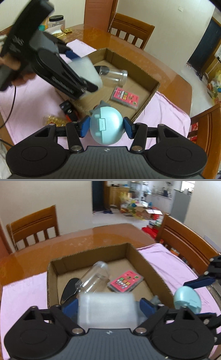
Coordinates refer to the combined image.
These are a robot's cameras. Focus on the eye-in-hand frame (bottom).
Prompt: Any idea how far the translucent white plastic box at (106, 311) is from the pink card pack at (125, 281), in inches? Tell me briefly.
Response: Just about 6 inches.

Prompt: Depth of the spot at (50, 327) from the viewer, in inches? Tell me briefly.
Response: Depth: 2 inches.

Prompt: Which one is less deep in the scene, the translucent white plastic box at (106, 311) or the open cardboard box at (151, 269)? Tell me briefly.
Response: Pretty sure it's the translucent white plastic box.

Prompt: Distance of the pink card pack at (125, 281) from the lens, in inches? Tell me briefly.
Response: It's 11 inches away.

Prompt: how far away is the open cardboard box at (151, 269) from the spot at (171, 207)
Report lengths in inches. Tell me briefly.
Response: About 83 inches.

Prompt: Camera-to-spot at (127, 182) range, in inches? Tell me briefly.
Response: About 115 inches.

Prompt: Which is more close to camera, the spot at (40, 222) or the spot at (108, 219)? Tell me briefly.
Response: Should be the spot at (40, 222).

